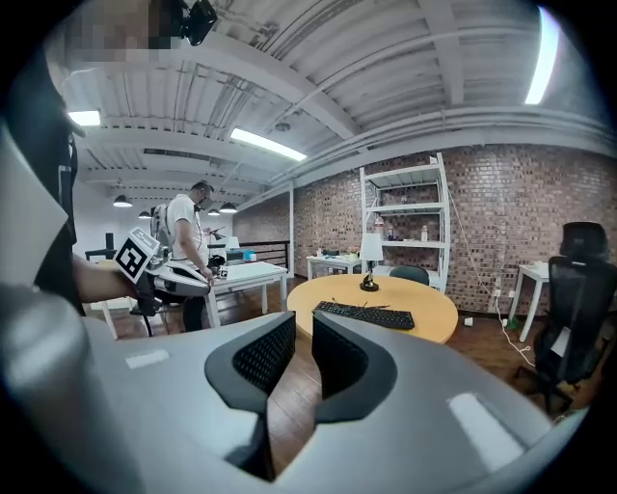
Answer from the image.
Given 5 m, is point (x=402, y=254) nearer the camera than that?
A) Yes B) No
A
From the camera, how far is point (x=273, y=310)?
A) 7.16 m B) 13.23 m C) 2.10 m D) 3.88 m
C
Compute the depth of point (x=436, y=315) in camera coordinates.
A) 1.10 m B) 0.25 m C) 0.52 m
C
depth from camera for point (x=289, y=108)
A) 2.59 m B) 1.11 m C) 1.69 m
C
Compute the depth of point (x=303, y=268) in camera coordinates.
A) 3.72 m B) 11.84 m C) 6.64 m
A
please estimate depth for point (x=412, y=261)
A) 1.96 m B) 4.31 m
A
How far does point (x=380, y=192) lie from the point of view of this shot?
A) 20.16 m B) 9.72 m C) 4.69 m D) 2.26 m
D
